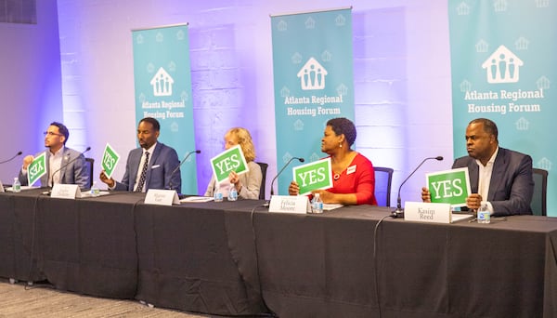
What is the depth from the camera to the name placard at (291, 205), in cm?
396.7
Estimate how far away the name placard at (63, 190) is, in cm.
496.5
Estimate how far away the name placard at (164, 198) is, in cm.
450.0
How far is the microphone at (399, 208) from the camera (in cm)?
366.3
